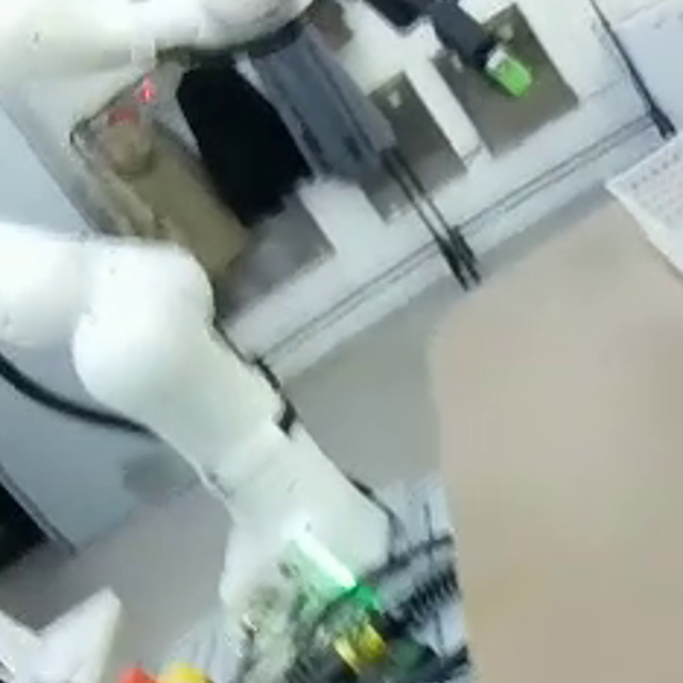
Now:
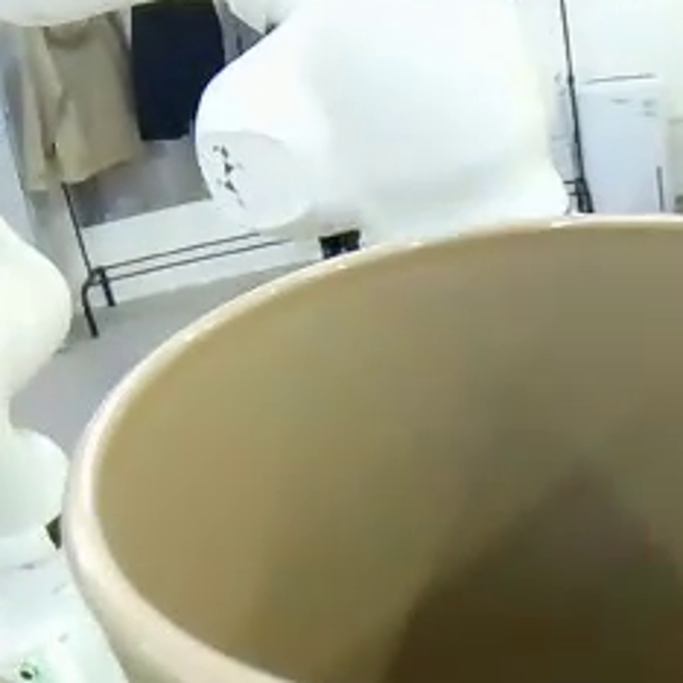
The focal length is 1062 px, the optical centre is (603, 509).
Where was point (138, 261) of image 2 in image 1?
[287, 340]
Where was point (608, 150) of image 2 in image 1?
[666, 72]
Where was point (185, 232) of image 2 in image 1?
[318, 296]
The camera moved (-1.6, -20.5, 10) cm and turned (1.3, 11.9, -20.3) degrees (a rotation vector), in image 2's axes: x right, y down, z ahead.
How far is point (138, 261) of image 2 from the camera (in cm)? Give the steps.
In image 1: (287, 340)
Lens distortion: too large to triangulate
Depth ≈ 370.1 cm
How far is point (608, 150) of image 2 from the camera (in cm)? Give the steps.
In image 1: (666, 72)
Lens distortion: too large to triangulate
Depth ≈ 365.5 cm
